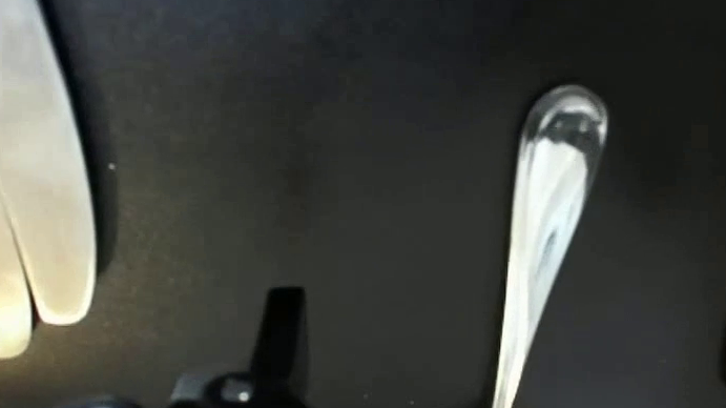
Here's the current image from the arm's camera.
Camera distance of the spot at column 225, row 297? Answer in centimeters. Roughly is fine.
The spot at column 225, row 297 is at a depth of 18 cm.
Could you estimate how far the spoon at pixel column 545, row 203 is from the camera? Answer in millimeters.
The range from the camera to the spoon at pixel column 545, row 203 is 165 mm.
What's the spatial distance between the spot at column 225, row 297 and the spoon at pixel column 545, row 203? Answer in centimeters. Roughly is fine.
In the real scene, the spot at column 225, row 297 and the spoon at pixel column 545, row 203 are separated by 8 cm, point to point.
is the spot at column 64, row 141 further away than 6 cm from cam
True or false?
True.
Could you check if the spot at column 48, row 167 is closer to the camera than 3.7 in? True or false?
False.
